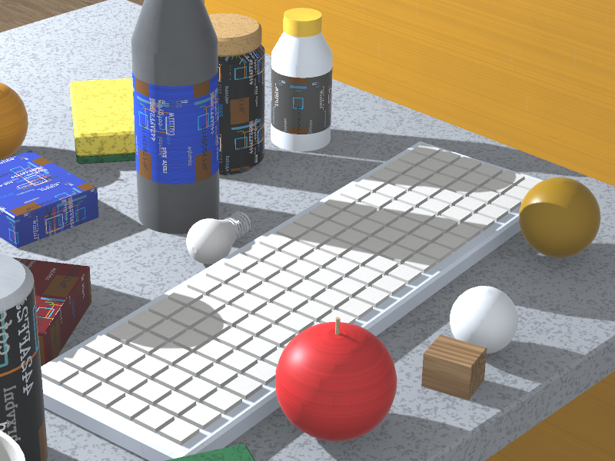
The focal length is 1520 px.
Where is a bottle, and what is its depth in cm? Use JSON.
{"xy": [301, 84], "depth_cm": 119.6}
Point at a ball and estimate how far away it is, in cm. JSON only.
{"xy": [560, 217], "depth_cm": 104.1}
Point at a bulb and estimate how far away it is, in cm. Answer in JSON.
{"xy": [216, 237], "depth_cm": 104.1}
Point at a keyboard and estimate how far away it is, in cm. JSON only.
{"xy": [277, 290], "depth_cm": 99.7}
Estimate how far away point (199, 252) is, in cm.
104.2
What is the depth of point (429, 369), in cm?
92.2
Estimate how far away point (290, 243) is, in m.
1.05
